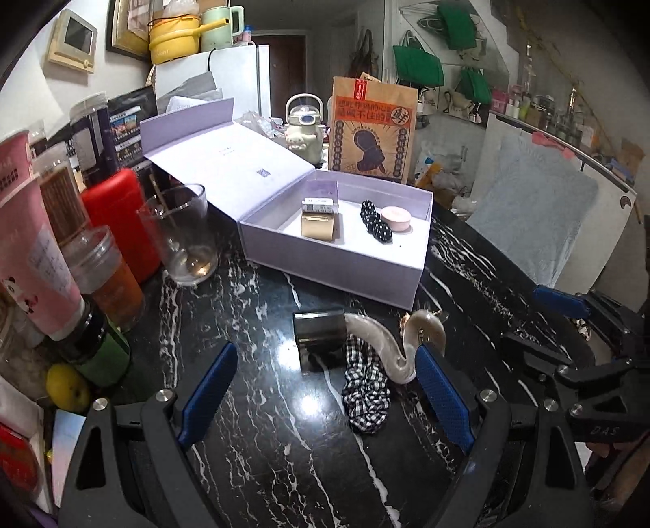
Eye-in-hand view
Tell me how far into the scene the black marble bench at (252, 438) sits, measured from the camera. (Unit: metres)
around 0.164 metres
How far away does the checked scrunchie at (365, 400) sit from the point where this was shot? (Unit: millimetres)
around 173 millimetres
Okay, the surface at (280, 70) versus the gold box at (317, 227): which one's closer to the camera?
the gold box at (317, 227)
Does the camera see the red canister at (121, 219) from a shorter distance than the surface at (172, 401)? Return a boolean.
false
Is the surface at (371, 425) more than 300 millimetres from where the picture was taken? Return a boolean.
false
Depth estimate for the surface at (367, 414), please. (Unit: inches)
around 6.5 inches
